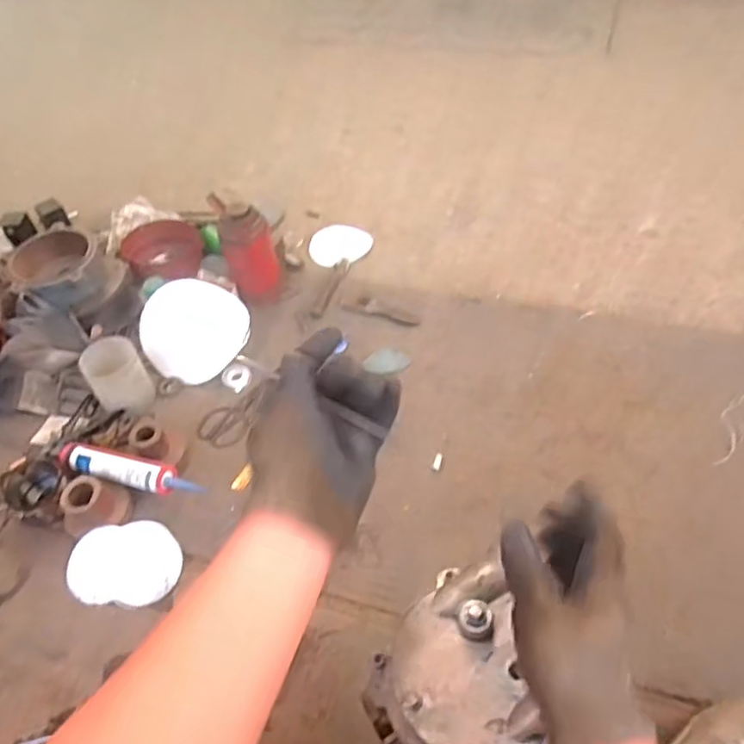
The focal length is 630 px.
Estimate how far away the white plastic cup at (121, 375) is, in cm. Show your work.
Edges: (100, 337), (141, 413)
Real span ≈ 18.1 cm
Span in pixels = √((141 − 100)² + (413 − 337)²) = 86 px
Depth = focal length × real span / span in pixels = 630 × 18.1 / 86 = 132.6 cm
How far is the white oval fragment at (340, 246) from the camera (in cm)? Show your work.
Edges: (308, 251), (373, 238)
Real span ≈ 18.0 cm
Span in pixels = √((373 − 308)² + (251 − 238)²) = 66 px
Depth = focal length × real span / span in pixels = 630 × 18.0 / 66 = 171.8 cm
